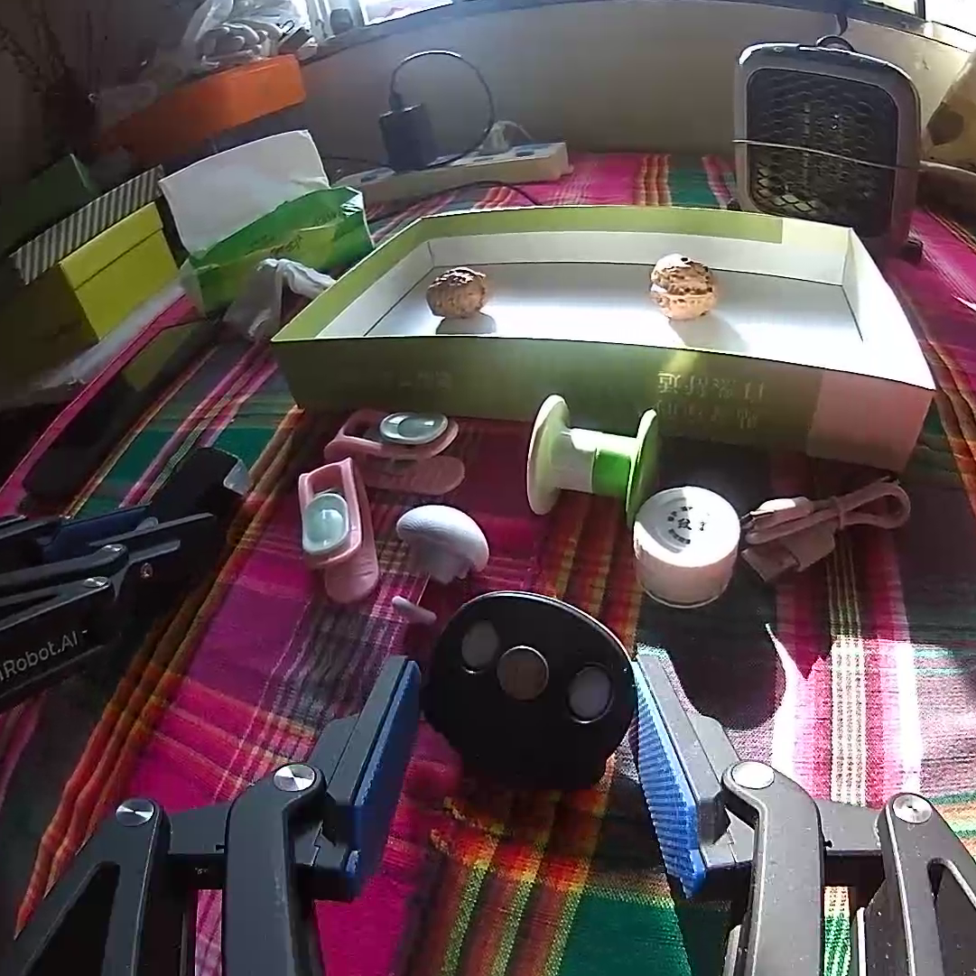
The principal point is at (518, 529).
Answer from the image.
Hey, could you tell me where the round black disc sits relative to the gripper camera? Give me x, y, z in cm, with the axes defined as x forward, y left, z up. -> 11.2, -0.3, -3.3
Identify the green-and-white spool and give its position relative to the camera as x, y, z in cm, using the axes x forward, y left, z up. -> 14.5, -2.1, 1.8
